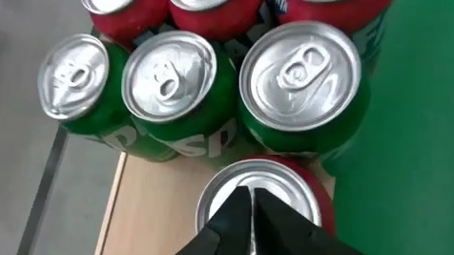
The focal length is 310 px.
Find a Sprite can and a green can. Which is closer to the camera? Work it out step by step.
Sprite can: pixel (303, 86), depth ≈ 13.0 cm
Green can: pixel (81, 68), depth ≈ 16.8 cm
Depths: 13.0 < 16.8
Closer to the camera: Sprite can
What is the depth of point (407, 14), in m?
0.29
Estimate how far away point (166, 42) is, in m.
0.16
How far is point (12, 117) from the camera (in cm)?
164.5
